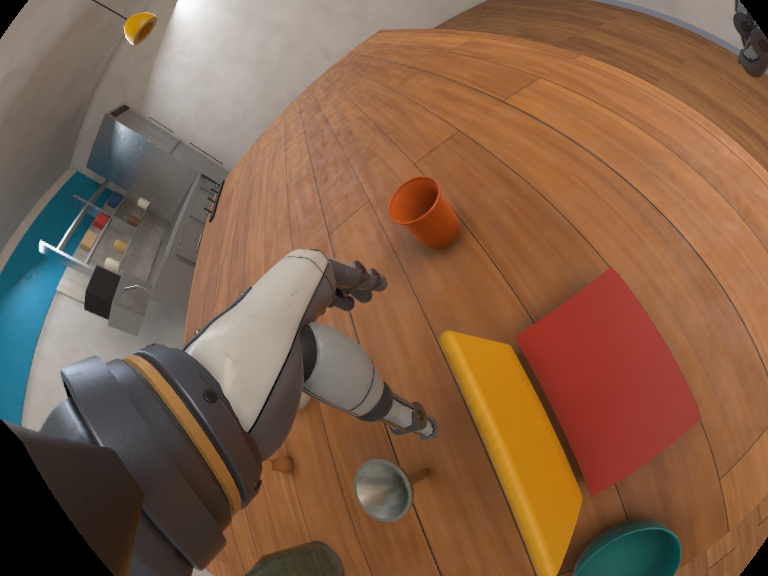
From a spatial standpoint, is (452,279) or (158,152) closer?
(452,279)

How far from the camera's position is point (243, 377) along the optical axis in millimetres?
67

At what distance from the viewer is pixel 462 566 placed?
0.226 metres

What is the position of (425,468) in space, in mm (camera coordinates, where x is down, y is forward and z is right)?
(247, 318, 57)

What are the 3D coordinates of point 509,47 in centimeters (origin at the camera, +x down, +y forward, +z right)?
(-71.2, 53.4, 37.1)

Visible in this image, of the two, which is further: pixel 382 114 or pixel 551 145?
pixel 382 114

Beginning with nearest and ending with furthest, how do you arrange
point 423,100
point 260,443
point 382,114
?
point 260,443 < point 423,100 < point 382,114

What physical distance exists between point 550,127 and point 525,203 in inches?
7.48

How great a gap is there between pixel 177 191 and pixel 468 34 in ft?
14.065

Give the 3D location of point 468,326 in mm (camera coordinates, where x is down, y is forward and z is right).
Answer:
(54, 369, 118)

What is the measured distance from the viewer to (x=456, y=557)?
237 millimetres

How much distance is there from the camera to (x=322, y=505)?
38.5 centimetres

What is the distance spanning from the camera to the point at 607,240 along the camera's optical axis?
0.283 m

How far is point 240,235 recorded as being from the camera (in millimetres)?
1066

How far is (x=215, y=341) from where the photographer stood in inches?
2.77

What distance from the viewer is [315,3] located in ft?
7.203

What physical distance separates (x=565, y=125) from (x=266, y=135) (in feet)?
6.242

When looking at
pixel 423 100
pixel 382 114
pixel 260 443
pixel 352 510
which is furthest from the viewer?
pixel 382 114

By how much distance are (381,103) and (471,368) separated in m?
0.911

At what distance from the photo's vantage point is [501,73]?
51.2 centimetres

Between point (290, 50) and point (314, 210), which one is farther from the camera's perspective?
point (290, 50)

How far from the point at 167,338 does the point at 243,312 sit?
4.211m

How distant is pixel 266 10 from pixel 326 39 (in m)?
0.995
